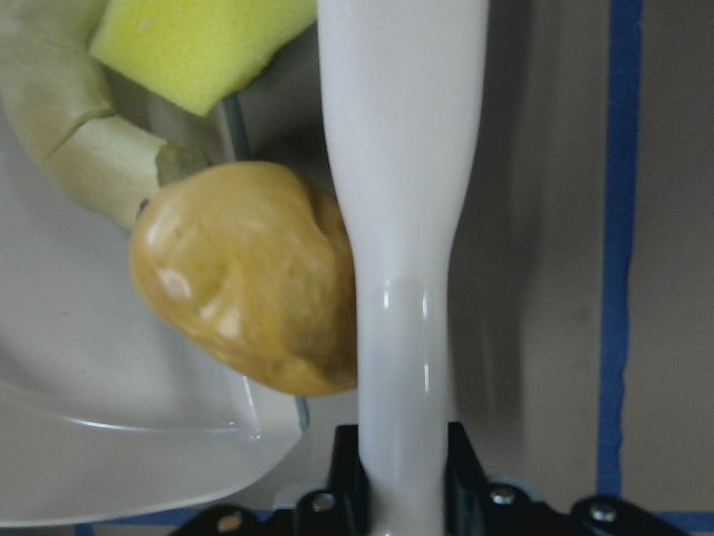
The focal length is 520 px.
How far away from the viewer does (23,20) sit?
0.505 ft

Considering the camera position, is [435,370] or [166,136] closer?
[435,370]

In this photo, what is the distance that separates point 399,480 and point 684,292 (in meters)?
0.126

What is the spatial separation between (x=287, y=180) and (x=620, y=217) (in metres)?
0.115

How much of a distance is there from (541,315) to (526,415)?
4.2 cm

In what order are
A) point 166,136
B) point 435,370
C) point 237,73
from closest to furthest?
point 435,370
point 237,73
point 166,136

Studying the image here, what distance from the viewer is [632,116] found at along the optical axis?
167 mm

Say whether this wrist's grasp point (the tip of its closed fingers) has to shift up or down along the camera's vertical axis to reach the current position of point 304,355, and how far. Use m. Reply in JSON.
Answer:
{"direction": "up", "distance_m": 0.034}

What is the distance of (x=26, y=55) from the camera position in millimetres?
158

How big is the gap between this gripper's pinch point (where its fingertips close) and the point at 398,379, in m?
0.049

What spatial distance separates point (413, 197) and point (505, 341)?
97 mm

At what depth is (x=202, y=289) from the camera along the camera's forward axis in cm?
14.0

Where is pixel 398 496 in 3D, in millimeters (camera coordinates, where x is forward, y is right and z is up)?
(125, 10, -55)

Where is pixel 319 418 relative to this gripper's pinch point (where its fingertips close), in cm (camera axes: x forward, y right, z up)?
(5.4, -2.8, -0.4)

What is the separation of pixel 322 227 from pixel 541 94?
8.9 cm

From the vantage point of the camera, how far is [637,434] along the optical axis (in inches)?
7.82

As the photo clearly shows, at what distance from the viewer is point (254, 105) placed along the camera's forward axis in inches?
7.19

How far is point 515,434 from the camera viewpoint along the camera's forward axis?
205mm

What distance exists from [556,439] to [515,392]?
0.026 m

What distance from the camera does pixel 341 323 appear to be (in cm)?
14.0

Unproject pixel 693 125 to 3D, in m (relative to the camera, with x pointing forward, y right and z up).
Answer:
(0.165, 0.108, 0.046)

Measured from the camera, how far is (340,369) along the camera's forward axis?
0.147 metres

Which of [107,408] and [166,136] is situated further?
[107,408]

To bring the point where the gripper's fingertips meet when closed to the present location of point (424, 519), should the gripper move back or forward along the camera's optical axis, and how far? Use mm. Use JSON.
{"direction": "back", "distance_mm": 35}

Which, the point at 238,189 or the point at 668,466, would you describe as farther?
the point at 668,466

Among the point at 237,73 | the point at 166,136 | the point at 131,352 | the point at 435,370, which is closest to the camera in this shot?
the point at 435,370

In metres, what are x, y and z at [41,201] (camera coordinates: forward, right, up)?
(0.200, -0.122, 0.026)
